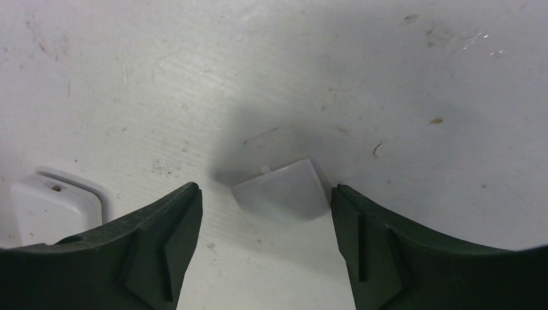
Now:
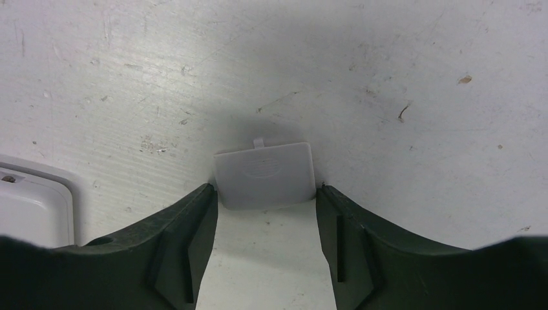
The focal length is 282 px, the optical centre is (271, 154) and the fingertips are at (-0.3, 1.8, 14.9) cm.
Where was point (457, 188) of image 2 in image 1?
[442, 224]
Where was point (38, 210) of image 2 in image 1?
[74, 214]
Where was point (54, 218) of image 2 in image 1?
[85, 222]
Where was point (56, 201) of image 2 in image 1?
[88, 208]
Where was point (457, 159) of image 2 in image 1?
[437, 196]
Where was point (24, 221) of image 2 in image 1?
[65, 222]
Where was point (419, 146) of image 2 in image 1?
[397, 181]
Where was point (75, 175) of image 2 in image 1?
[104, 188]
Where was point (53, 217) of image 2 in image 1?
[85, 220]
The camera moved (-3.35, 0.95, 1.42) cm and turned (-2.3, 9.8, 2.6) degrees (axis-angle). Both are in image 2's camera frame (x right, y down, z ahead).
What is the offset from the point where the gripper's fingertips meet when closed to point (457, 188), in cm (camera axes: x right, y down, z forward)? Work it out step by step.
Match in image 1: (442, 224)
Lens distortion: small
With the camera's turn undone = (442, 224) rotated by (2.3, -9.8, -2.6) degrees = (383, 201)
Shift in x = 383 - 457 = -74 px
Pixels from centre = 383 - 271 = 112 px
Depth = (focal length * move right - pixels from centre * move ahead) / shift = (282 * (-3.35) - 112 * 1.42) / (-74) = (-944.7 - 159.04) / (-74) = -1103.74 / (-74) = 14.9 cm
Right of the camera = (x - centre x) * depth / focal length = (457 - 271) * 14.9 / 282 = 9.8 cm
Down from the camera = (y - centre y) * depth / focal length = (188 - 154) * 14.9 / 282 = 1.8 cm
From the fingertips = (right, down, depth) - fingertips = (9.8, 1.8, 14.9) - (-0.3, 1.8, 14.9) = (10.1, 0.0, 0.0) cm
Would closing now pinch that exact spot? no
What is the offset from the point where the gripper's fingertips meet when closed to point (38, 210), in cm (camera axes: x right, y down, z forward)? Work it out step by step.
Match in image 1: (74, 214)
Lens distortion: small
With the camera's turn undone = (74, 214) rotated by (2.3, -9.8, -2.6) degrees = (-3, 222)
Shift in x = -3 - 38 = -41 px
Pixels from centre = -3 - 271 = -274 px
Depth = (focal length * move right - pixels from centre * move ahead) / shift = (282 * (-3.35) - (-274) * 1.42) / (-41) = (-944.7 - (-389.08)) / (-41) = -555.62 / (-41) = 13.6 cm
Right of the camera: about -11.5 cm
Down from the camera: about 2.7 cm
From the fingertips = (right, down, depth) - fingertips = (-11.5, 2.7, 13.6) - (-0.3, 1.8, 14.9) = (-11.2, 0.9, -1.3) cm
Would closing now pinch that exact spot? no
